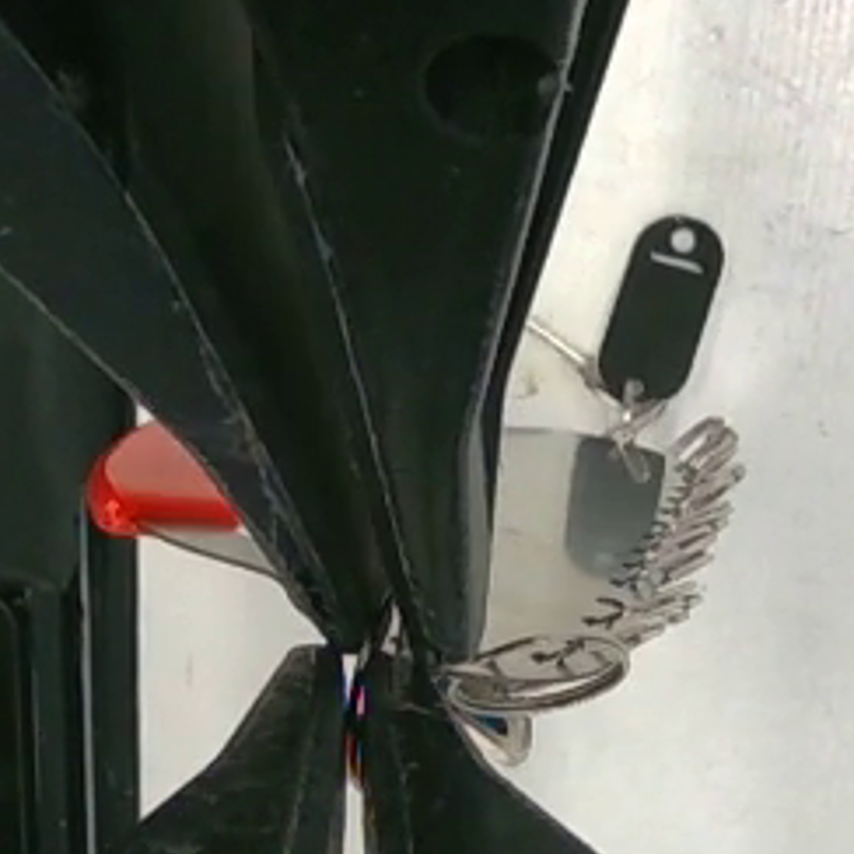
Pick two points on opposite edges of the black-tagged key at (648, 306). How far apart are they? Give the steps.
True size ≈ 2.2 cm
Endpoints: (617, 296), (703, 325)
Size in pixels = √((703 - 617)² + (325 - 296)²) = 91 px
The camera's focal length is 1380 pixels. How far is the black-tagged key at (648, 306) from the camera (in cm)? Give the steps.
Distance from the camera = focal length · true size / size in pixels = 1380 · 2.2 / 91 = 33.4 cm
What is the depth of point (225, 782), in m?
0.104
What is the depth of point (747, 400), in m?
0.345
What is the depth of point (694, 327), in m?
0.341
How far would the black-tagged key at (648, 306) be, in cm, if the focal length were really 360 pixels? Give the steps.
Distance from the camera = focal length · true size / size in pixels = 360 · 2.2 / 91 = 8.7 cm
